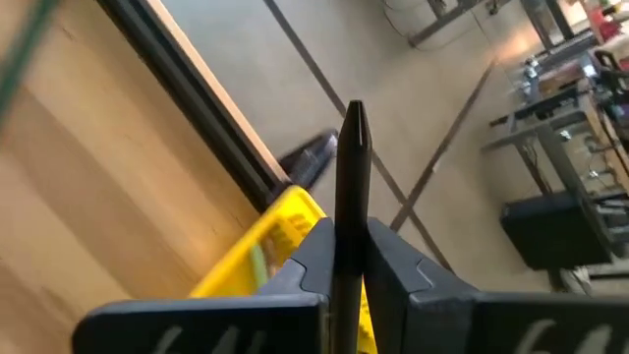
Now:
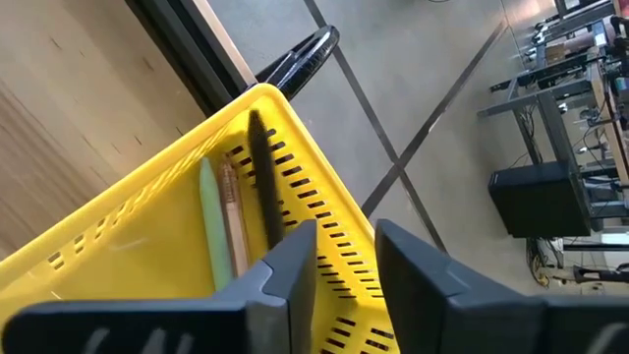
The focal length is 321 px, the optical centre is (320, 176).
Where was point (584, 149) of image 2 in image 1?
[595, 174]
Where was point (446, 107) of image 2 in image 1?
[448, 145]
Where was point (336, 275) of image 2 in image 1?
hidden
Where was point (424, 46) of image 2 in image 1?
[420, 91]
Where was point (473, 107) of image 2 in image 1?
[475, 143]
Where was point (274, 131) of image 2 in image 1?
[303, 217]
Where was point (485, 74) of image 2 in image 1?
[482, 110]
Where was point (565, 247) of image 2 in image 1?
[592, 278]
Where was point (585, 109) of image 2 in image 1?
[588, 135]
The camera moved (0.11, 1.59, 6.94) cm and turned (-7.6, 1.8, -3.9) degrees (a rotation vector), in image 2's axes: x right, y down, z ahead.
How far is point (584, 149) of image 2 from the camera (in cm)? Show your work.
Same point in image 1: (595, 174)
Lens distortion: small
Without the rotation = (595, 174) rotated by (7.6, -1.8, 3.9) degrees = (580, 150)
Parallax in x = 580 − 584 = -4 px, too small to triangulate
Depth by eye ≈ 299.5 cm
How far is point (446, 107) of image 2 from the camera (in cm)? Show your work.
Same point in image 1: (448, 145)
Lens distortion: small
Without the rotation = (448, 145) rotated by (7.6, -1.8, 3.9) degrees = (442, 110)
Parallax in x = 442 − 446 = -4 px, too small to triangulate
Depth by eye ≈ 242.3 cm
